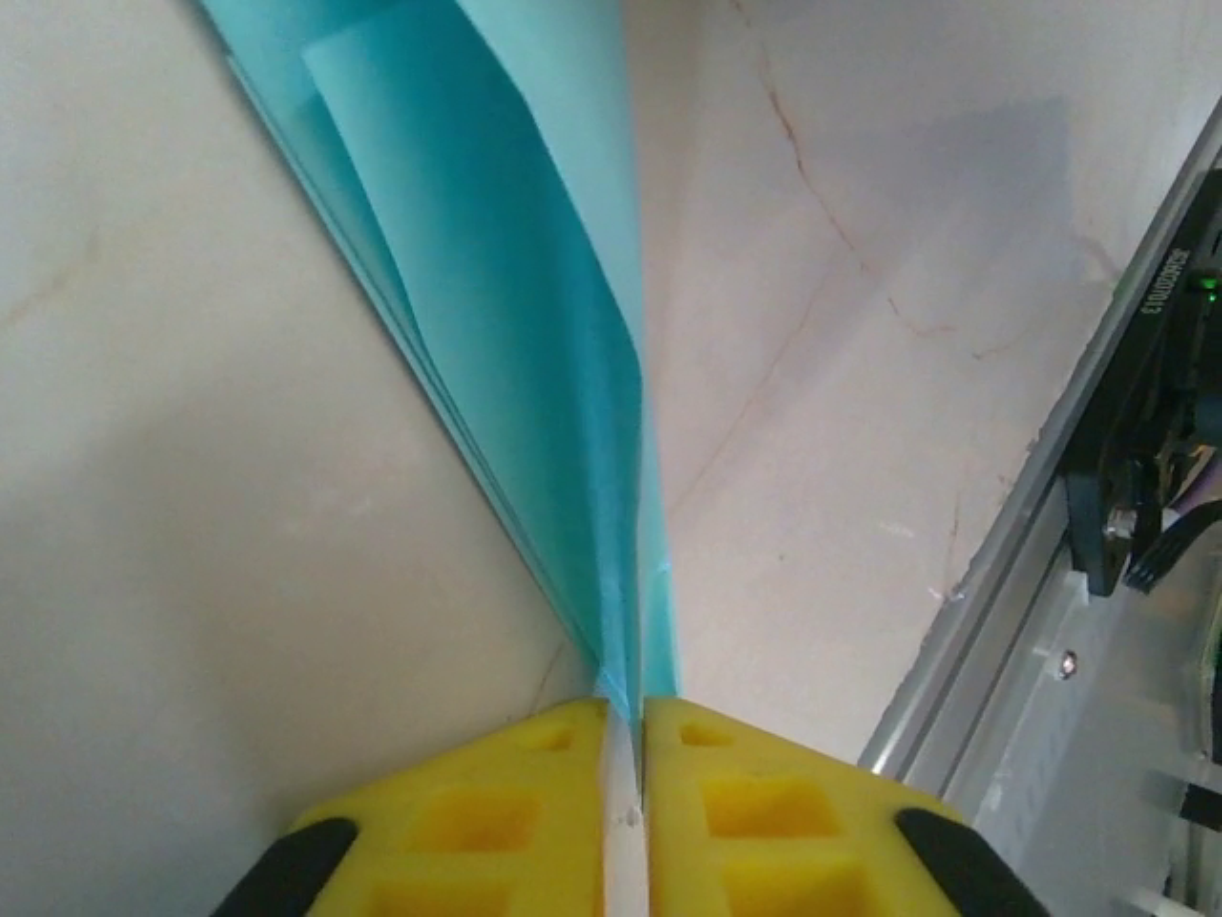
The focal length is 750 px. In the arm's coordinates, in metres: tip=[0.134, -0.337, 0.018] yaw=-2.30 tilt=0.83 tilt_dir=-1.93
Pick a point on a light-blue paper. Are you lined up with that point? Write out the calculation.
Light-blue paper: pixel (451, 132)
Where the gripper would land, going straight down: (596, 722)
Offset right in the image ~ -0.021 m
Offset up in the image ~ 0.067 m
Image right, in the arm's axes = (cos(yaw), sin(yaw)) = (cos(-2.30), sin(-2.30)) = (-0.666, -0.746)
Image up, in the arm's axes = (-sin(yaw), cos(yaw)) = (0.746, -0.666)
Move = offset right * image right + offset up * image up = -0.021 * (-0.666, -0.746) + 0.067 * (0.746, -0.666) = (0.064, -0.029) m
Target = tip + move = (0.134, -0.337) + (0.064, -0.029) = (0.198, -0.366) m
Length of the move = sqrt(0.064**2 + (-0.029)**2) = 0.070 m
Lined up (within 0.02 m)? 0.070 >= 0.02, so no
